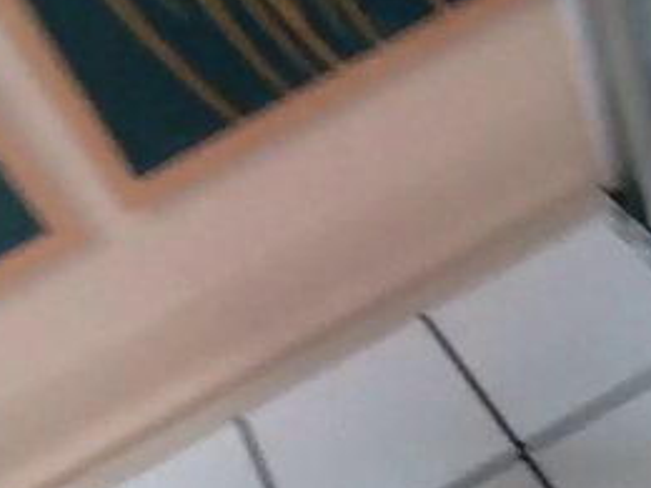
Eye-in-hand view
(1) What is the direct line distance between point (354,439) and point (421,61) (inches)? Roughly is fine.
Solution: Roughly 7 in in a straight line.
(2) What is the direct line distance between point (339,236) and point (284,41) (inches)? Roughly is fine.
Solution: Roughly 4 in in a straight line.
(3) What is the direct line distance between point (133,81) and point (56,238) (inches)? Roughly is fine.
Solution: Roughly 3 in in a straight line.
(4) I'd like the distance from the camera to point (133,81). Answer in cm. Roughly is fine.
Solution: It's 41 cm away.
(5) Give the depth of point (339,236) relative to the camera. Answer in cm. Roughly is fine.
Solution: 47 cm.
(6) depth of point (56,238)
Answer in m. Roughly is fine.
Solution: Point (56,238) sits about 0.43 m away.
